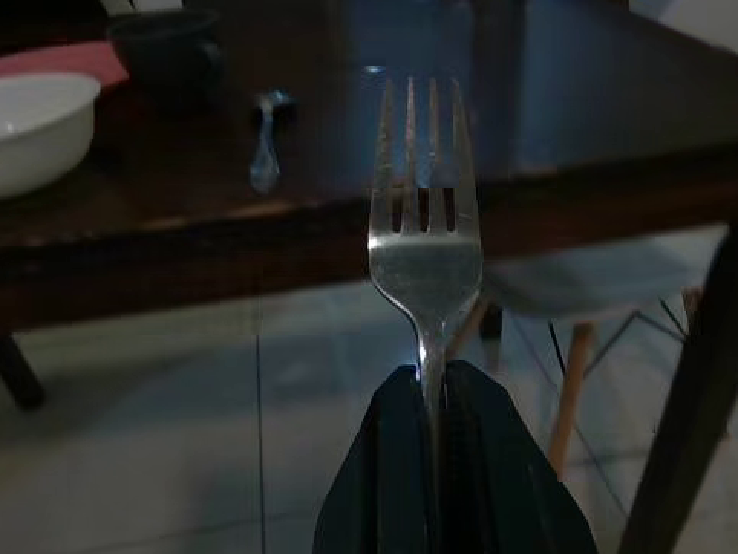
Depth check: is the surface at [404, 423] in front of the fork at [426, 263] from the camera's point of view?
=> yes
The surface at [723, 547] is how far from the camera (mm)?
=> ~855 mm
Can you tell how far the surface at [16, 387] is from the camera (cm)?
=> ~115.2 cm
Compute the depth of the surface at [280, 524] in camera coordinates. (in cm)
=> ~93.6 cm
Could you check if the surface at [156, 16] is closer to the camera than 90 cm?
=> yes
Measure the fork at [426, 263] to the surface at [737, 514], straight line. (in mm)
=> ~1000 mm
